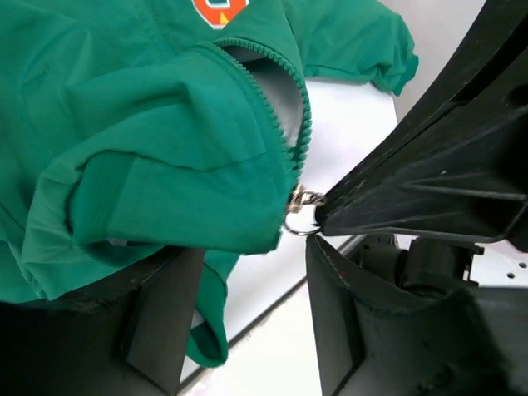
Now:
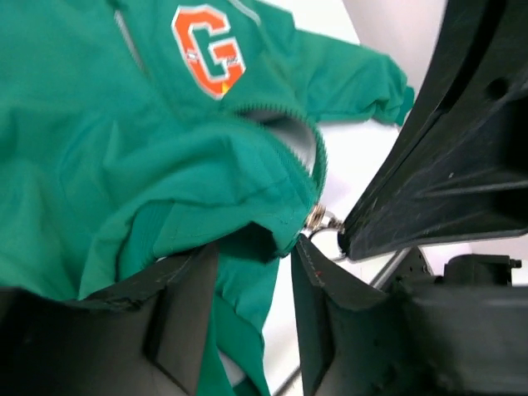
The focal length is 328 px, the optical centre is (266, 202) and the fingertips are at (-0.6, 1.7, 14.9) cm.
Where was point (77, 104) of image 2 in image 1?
[48, 4]
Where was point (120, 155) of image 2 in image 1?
[87, 75]
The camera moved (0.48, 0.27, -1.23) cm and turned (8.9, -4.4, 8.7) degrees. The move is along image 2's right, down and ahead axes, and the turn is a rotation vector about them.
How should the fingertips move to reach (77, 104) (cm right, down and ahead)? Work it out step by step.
In image 1: (48, 4)
Lens distortion: small
Without the rotation = (48, 4) rotated by (-8.9, 4.4, -8.7) degrees = (75, 104)
Parallax in x = 75 - 77 = -2 px, too small to triangulate
Depth by eye ~ 24.7 cm
Right of the camera ~ -14.4 cm
Down from the camera ~ -7.5 cm
Offset = (right, down, depth) - fingertips = (-14.4, -7.5, 24.7) - (-0.6, 1.7, 14.9) = (-13.8, -9.2, 9.8) cm
Would closing now pinch that exact spot? no
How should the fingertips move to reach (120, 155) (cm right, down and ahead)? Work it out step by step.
In image 1: (87, 75)
Lens distortion: small
Without the rotation = (87, 75) rotated by (-8.9, 4.4, -8.7) degrees = (113, 158)
Parallax in x = 113 - 120 = -7 px, too small to triangulate
Depth by eye ~ 24.5 cm
Right of the camera = (x - centre x) * depth / focal length = (120 - 266) * 24.5 / 328 = -10.9 cm
Down from the camera = (y - centre y) * depth / focal length = (155 - 202) * 24.5 / 328 = -3.5 cm
Offset = (right, down, depth) - fingertips = (-10.9, -3.5, 24.5) - (-0.6, 1.7, 14.9) = (-10.3, -5.2, 9.6) cm
Would closing now pinch that exact spot? no
